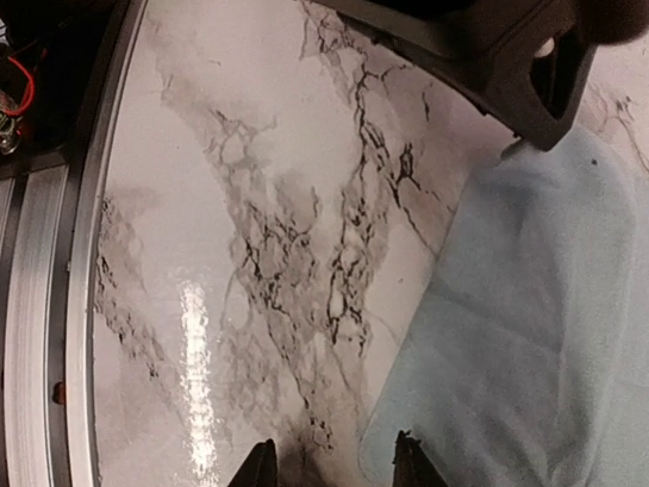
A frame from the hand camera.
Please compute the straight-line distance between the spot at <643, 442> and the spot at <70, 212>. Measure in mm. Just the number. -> 216
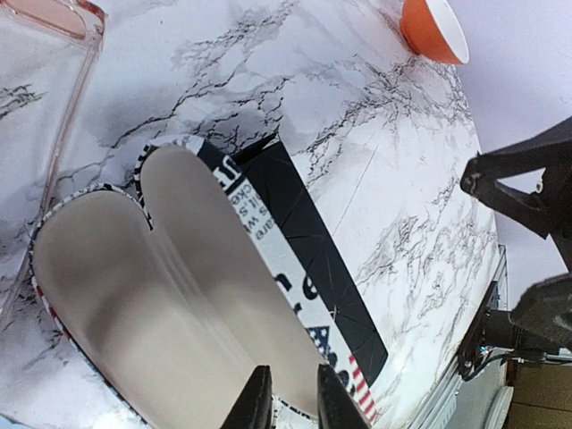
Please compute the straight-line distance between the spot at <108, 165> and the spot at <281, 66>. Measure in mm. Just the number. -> 129
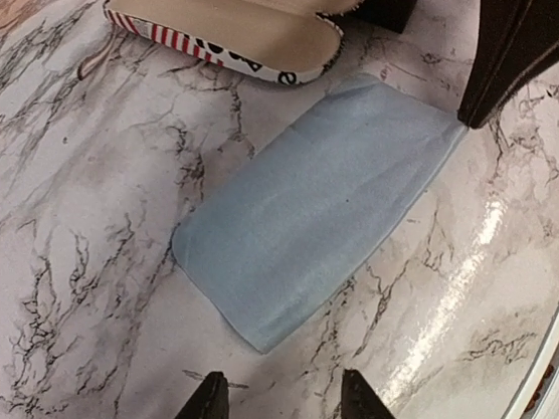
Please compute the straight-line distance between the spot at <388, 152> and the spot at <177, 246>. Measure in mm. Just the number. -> 107
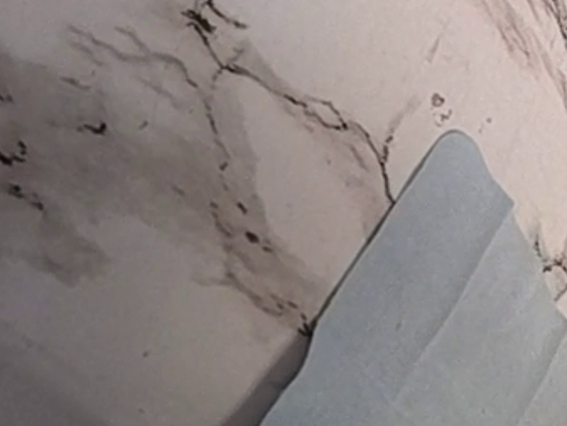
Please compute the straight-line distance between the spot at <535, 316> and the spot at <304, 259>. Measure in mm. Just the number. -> 88
